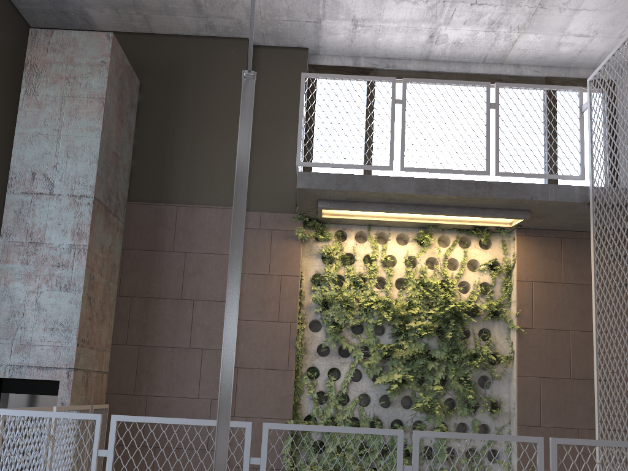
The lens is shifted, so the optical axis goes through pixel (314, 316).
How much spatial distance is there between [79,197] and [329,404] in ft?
10.3

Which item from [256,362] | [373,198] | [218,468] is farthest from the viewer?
[256,362]

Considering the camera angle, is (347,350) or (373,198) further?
(347,350)

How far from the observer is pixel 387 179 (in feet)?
16.4

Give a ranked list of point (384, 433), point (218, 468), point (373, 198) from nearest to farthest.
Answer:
point (218, 468) → point (384, 433) → point (373, 198)

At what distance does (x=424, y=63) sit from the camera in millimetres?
6254

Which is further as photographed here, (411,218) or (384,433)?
(411,218)

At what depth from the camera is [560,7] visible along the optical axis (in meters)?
5.33

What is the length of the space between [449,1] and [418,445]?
14.5ft

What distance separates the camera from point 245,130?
2.56 m

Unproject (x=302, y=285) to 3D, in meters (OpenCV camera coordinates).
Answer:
(-0.13, -0.34, 5.85)

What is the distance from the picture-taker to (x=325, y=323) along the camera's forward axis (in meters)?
5.80

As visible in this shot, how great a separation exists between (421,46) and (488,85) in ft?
4.26

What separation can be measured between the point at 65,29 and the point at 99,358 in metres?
3.79

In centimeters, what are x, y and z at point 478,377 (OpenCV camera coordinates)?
(175, 65, 573)

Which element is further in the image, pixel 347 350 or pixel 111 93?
pixel 347 350

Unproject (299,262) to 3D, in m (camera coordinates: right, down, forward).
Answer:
(-0.15, -0.58, 5.76)

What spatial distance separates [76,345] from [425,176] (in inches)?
159

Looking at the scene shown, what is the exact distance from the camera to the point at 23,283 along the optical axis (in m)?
4.78

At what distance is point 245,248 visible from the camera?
5783mm

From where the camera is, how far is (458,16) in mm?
5525

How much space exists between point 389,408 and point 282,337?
4.44 ft

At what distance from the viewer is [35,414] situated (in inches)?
136
